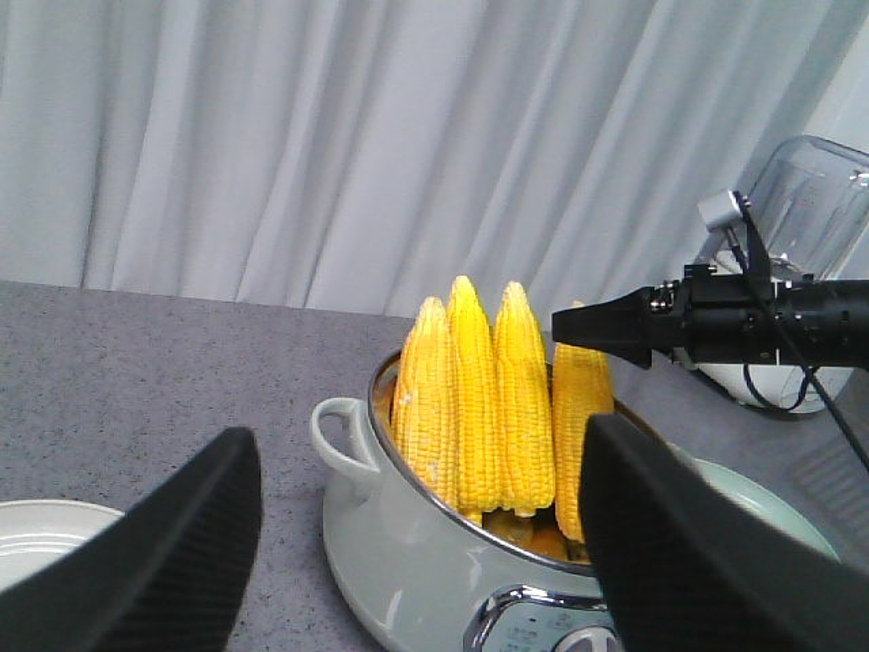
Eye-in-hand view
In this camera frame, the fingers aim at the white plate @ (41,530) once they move down.
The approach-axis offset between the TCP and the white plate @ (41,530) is 243 millimeters.
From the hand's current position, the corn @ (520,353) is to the right.
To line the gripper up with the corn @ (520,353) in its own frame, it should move 86 millimeters right and 165 millimeters down.
